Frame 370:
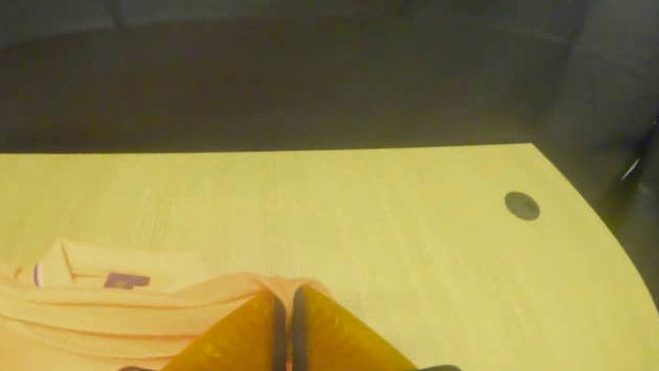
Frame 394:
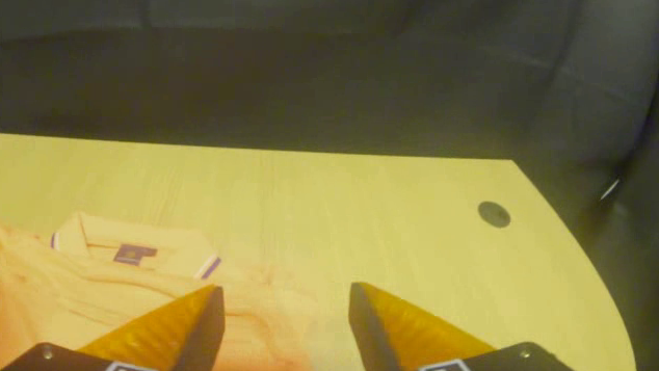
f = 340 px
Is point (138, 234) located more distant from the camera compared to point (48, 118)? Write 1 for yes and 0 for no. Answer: 0
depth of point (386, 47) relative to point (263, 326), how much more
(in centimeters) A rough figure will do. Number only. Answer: 16
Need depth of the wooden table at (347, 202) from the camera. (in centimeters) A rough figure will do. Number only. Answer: 40
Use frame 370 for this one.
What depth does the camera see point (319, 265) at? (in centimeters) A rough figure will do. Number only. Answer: 29
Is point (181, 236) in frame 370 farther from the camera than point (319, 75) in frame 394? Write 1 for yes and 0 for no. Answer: 0
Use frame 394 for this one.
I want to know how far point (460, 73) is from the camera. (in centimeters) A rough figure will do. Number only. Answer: 44
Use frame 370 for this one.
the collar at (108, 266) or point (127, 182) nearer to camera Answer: collar at (108, 266)
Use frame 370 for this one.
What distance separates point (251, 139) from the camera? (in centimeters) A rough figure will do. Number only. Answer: 41
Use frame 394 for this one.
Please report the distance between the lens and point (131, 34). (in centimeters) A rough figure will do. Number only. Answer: 33
